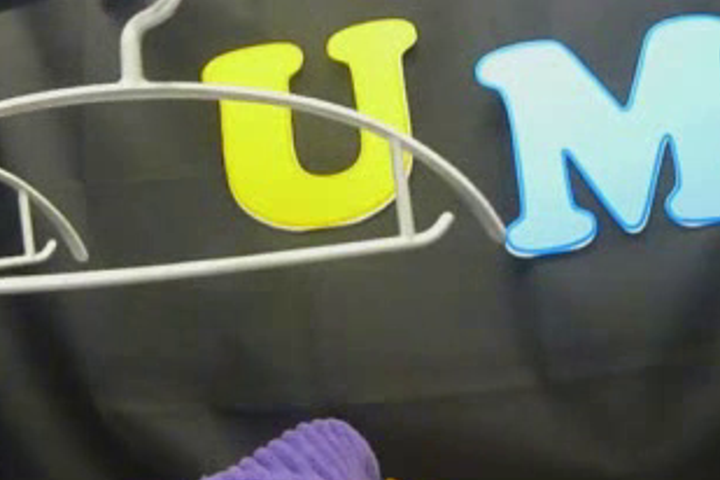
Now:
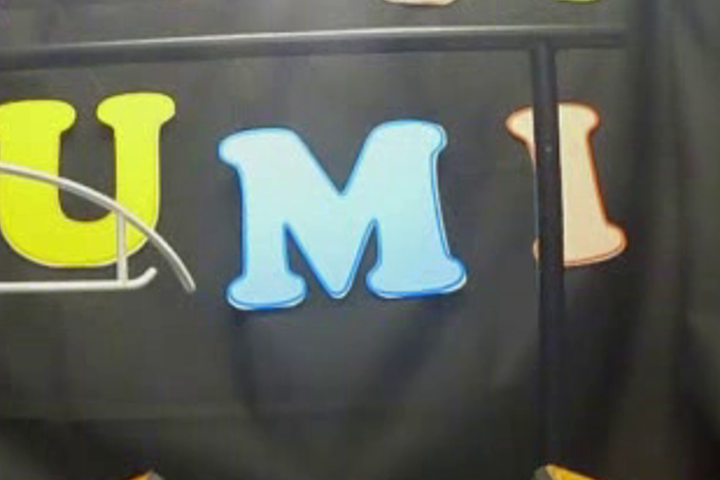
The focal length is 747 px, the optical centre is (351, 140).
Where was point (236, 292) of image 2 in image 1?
[516, 238]
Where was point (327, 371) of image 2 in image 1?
[627, 323]
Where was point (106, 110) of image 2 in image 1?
[337, 45]
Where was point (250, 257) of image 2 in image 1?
[527, 195]
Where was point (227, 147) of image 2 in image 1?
[484, 69]
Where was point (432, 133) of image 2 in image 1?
[716, 28]
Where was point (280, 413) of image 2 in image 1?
[582, 376]
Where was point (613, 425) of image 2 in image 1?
out of view
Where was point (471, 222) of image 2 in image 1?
out of view
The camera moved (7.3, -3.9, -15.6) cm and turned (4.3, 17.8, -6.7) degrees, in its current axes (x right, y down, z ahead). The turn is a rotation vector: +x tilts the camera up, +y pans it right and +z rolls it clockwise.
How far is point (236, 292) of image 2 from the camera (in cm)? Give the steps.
Match in image 1: (516, 238)
Lens distortion: too large to triangulate
Depth by eye ≈ 106.8 cm
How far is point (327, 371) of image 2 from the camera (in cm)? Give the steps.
Match in image 1: (627, 323)
Lens distortion: too large to triangulate
Depth by eye ≈ 102.9 cm
